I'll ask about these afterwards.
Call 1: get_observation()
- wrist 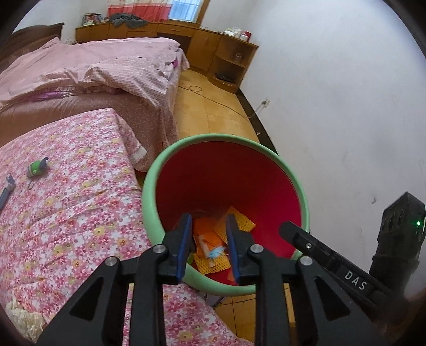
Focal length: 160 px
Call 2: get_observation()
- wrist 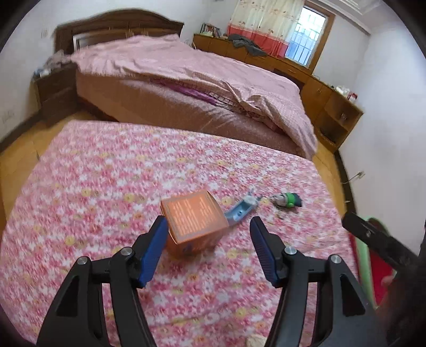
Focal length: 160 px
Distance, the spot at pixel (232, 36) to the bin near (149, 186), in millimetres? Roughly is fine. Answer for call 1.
~2468 mm
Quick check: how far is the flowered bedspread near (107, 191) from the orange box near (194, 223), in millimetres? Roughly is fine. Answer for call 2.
~123 mm
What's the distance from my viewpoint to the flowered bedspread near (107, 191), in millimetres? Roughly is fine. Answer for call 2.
~171 mm
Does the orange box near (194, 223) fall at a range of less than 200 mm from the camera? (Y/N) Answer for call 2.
Y
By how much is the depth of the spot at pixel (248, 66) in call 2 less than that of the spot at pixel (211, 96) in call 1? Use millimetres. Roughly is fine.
289 mm
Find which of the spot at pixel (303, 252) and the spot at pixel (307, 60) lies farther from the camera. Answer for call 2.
The spot at pixel (307, 60)
